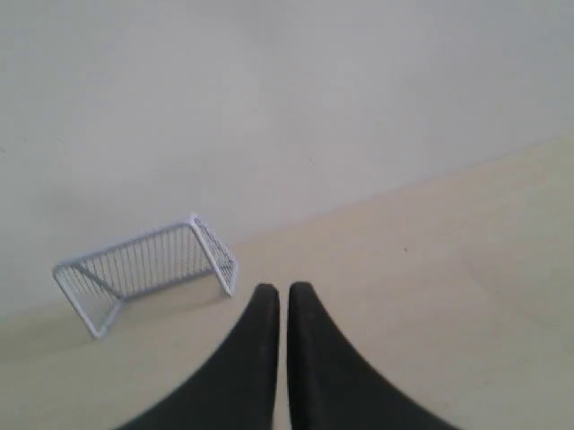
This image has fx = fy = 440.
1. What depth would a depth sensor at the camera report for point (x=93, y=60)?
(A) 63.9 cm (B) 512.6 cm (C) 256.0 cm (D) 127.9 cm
A
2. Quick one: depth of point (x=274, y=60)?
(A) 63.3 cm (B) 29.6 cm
A
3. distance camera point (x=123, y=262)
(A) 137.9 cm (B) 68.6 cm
B
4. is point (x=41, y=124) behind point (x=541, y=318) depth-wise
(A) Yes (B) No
A
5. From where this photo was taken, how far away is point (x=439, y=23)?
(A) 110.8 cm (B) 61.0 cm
B
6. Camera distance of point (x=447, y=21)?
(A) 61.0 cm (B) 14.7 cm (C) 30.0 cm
A
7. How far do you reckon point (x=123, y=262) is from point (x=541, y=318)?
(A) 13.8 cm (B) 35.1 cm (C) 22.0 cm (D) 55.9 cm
D
